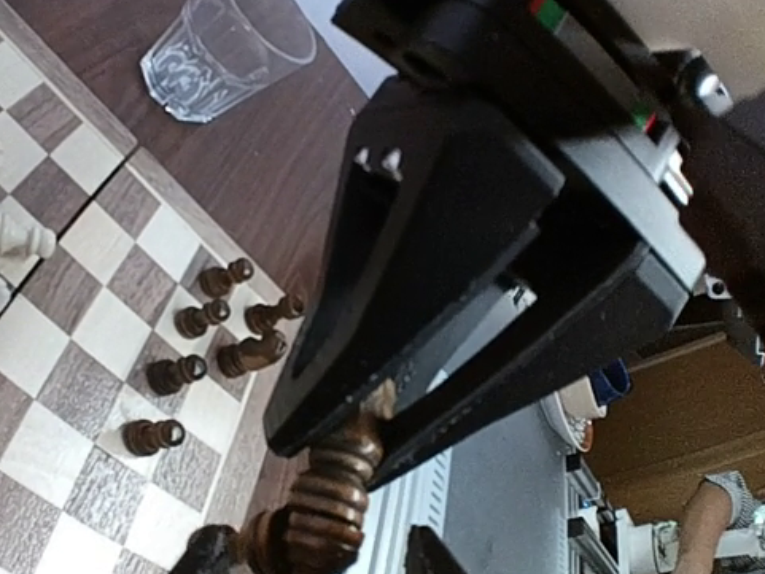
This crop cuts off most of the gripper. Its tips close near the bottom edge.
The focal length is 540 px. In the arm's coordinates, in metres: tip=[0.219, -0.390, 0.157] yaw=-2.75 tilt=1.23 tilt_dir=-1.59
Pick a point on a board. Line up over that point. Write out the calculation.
Board: pixel (10, 520)
Going straight down, the gripper lands at: (319, 551)
Error right in the image ~ -0.022 m
Error up in the image ~ 0.007 m
Image right, in the arm's axes = (cos(yaw), sin(yaw)) = (cos(-2.75), sin(-2.75)) = (-0.924, -0.382)
Image up, in the arm's axes = (-sin(yaw), cos(yaw)) = (0.382, -0.924)
Move = error right * image right + error up * image up = -0.022 * (-0.924, -0.382) + 0.007 * (0.382, -0.924) = (0.023, 0.002) m
Goal = tip + move = (0.219, -0.390) + (0.023, 0.002) = (0.242, -0.388) m
Length of the move = sqrt(0.023**2 + 0.002**2) = 0.023 m
Lined up already (within 0.02 m)? 0.023 >= 0.02, so no
